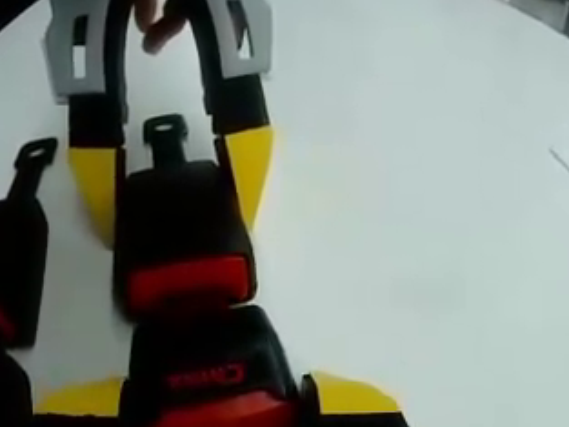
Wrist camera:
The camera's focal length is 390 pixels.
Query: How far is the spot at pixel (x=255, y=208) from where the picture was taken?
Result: 17.6 cm
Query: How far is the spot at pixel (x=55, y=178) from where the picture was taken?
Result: 20.1 cm
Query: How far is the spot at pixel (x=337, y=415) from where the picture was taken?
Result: 8.7 cm
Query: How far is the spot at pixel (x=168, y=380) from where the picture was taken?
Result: 10.2 cm
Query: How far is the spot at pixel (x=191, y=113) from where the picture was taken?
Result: 26.2 cm
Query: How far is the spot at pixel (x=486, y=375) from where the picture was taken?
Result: 13.6 cm
